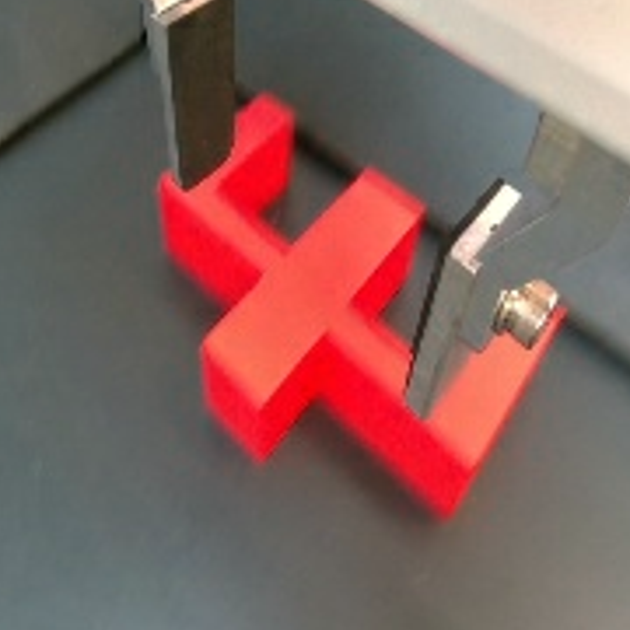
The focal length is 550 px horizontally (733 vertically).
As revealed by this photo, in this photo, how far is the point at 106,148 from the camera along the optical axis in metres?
0.291

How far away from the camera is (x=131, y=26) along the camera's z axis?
12.99 inches

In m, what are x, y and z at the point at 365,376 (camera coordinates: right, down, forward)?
(0.018, 0.017, 0.198)

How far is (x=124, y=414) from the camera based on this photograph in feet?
0.695

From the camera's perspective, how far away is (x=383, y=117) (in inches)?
11.09

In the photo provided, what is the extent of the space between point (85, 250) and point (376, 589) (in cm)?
17.3

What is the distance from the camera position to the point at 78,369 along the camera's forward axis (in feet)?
0.723

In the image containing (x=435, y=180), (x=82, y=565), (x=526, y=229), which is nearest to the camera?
(x=526, y=229)

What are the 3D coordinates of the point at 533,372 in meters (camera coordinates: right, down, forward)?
(0.093, 0.019, 0.241)

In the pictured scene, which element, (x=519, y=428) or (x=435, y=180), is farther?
(x=435, y=180)

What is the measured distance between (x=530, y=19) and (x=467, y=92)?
0.212 meters

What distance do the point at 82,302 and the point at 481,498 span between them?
178mm

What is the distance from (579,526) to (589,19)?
17.9 cm

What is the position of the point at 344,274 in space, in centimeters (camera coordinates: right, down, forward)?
(1.1, -1.2, 21.8)

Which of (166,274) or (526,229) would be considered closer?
(526,229)

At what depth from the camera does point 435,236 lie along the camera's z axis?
0.277 meters

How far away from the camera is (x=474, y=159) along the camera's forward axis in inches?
10.43

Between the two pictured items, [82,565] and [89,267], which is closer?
[82,565]

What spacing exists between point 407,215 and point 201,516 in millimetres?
126

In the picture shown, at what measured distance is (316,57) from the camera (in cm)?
29.6

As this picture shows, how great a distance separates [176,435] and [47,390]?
0.056m

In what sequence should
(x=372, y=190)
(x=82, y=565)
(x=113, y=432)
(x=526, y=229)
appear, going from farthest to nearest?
(x=372, y=190)
(x=113, y=432)
(x=82, y=565)
(x=526, y=229)

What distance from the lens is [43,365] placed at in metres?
0.219
